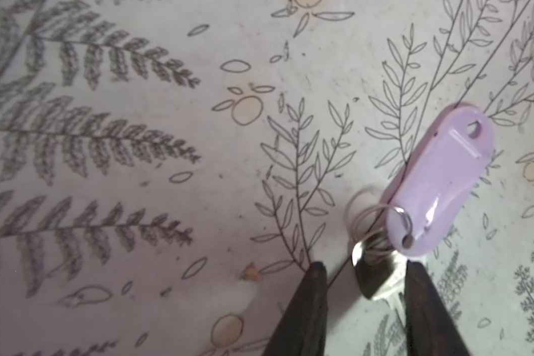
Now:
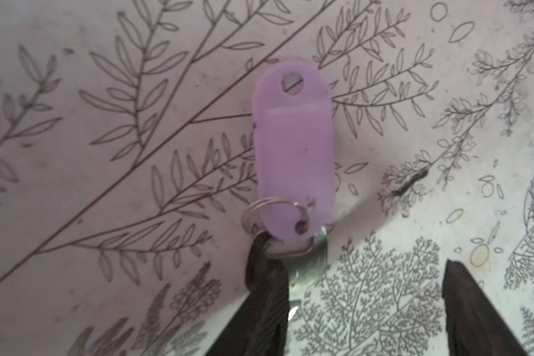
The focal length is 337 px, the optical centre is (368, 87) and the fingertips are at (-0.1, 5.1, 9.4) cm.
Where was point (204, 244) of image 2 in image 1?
[452, 236]
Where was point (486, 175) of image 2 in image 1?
out of view
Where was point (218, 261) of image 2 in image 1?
[463, 249]
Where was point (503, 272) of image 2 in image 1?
out of view
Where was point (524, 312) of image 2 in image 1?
out of view
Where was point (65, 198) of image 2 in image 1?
[362, 214]
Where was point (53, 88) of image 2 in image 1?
[350, 129]
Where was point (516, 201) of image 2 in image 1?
out of view
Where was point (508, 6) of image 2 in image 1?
out of view
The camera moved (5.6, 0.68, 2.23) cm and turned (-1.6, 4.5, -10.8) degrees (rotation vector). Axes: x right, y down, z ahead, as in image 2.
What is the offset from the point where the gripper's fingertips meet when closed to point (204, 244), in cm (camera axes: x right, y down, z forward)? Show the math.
Same point in image 1: (452, 236)
Lens distortion: small
Without the rotation = (452, 236) rotated by (1.6, -4.5, 10.8) degrees = (396, 233)
Parallax in x = 396 − 204 = 192 px
Pixels from centre = 396 − 368 = 28 px
Depth = (focal length × move right − pixels from centre × move ahead) / parallax = (337 × 5.6 − 28 × 2.23) / 192 = (1887.2 − 62.44) / 192 = 1824.76 / 192 = 9.5 cm
Right of the camera ≈ -4.6 cm
Down from the camera ≈ 4.1 cm
From the fingertips = (right, down, depth) − fingertips = (-4.6, 4.1, 9.5) − (-0.1, 5.1, 9.4) = (-4.5, -1.0, 0.1) cm
Between the fingers? maybe
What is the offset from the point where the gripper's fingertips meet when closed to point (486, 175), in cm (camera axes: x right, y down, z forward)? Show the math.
Same point in image 1: out of view, so can't triangulate
Depth by eye ≈ 12.9 cm
Right of the camera ≈ 4.5 cm
Down from the camera ≈ 3.2 cm
From the fingertips = (right, down, depth) − fingertips = (4.5, 3.2, 12.9) − (-0.1, 5.1, 9.4) = (4.6, -1.9, 3.5) cm
Between the fingers? no
